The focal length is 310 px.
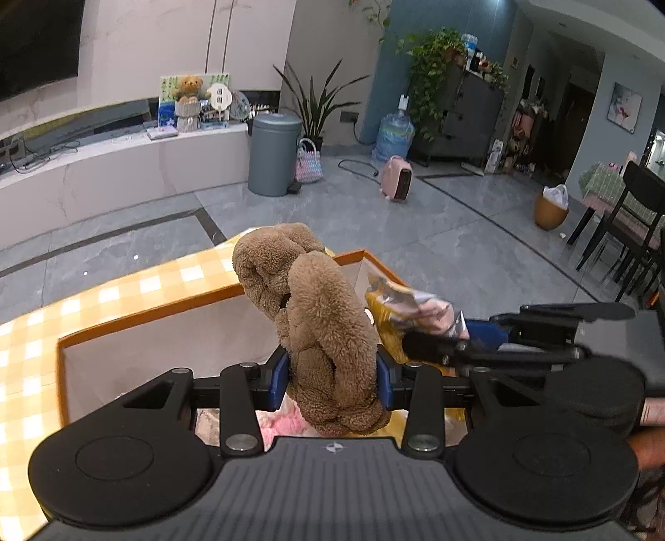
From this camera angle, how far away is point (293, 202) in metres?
1.474

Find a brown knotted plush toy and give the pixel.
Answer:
[316, 329]

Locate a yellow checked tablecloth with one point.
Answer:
(125, 287)

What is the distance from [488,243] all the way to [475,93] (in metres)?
1.650

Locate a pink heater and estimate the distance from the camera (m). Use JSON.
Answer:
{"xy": [397, 179], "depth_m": 1.587}

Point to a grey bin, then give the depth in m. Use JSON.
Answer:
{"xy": [272, 154], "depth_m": 1.370}

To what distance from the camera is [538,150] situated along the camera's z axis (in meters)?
3.868

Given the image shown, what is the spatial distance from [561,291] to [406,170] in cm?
105.5

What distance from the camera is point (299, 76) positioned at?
160.2 cm

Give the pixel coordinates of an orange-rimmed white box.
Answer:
(146,321)

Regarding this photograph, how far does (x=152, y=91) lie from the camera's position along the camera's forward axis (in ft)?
3.780

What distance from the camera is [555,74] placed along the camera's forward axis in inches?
126.31

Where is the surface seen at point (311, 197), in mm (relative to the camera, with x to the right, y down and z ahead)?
(-114, -411, 1551)

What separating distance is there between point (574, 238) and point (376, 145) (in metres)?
1.709

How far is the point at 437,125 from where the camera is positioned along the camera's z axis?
2.178 meters

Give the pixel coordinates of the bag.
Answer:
(399, 304)

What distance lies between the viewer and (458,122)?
7.489 feet

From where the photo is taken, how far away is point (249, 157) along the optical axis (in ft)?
4.747

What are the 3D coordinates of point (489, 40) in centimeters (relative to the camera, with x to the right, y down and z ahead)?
(163.2, -249.4, 224.1)

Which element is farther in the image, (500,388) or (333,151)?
(333,151)

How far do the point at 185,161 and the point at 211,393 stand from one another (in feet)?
4.958

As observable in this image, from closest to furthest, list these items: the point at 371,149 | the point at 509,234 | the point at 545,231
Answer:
the point at 509,234
the point at 545,231
the point at 371,149

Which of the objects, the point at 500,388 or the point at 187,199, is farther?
the point at 187,199
